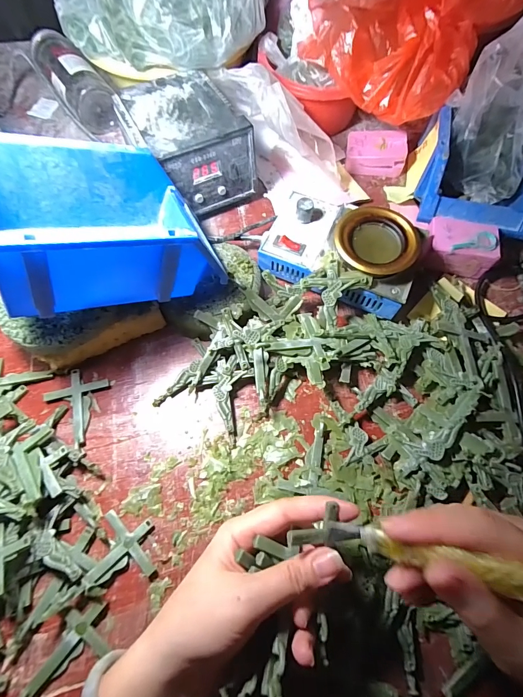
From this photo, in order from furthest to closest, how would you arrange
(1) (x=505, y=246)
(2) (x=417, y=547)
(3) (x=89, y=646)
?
1. (1) (x=505, y=246)
2. (3) (x=89, y=646)
3. (2) (x=417, y=547)

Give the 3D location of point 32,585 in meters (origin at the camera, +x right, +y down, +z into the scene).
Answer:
(-0.175, 0.182, 0.265)

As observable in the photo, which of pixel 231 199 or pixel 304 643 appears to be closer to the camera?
pixel 304 643

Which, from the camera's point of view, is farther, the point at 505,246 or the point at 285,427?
the point at 505,246

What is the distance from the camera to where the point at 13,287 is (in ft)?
0.749

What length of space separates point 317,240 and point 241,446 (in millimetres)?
214

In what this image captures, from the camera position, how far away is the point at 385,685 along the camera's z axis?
24.3 centimetres

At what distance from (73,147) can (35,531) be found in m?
0.301

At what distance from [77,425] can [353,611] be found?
10.63 inches

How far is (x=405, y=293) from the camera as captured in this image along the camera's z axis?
0.325m

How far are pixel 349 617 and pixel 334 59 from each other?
518 millimetres

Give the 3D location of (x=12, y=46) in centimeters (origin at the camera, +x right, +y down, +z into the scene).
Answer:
(-39.2, -47.6, 54.6)

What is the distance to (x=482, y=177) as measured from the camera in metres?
0.382

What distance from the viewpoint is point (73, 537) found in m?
0.283

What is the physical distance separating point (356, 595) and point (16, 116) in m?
0.685

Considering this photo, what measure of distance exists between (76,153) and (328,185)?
280 mm

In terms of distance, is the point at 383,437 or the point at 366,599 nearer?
the point at 366,599

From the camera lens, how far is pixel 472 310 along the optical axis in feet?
1.132

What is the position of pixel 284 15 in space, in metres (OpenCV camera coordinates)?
(0.028, -0.406, 0.423)

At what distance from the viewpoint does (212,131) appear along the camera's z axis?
34.1 cm

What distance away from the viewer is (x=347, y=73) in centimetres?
37.7

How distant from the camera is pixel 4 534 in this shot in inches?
10.11

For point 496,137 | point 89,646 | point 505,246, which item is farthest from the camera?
point 505,246
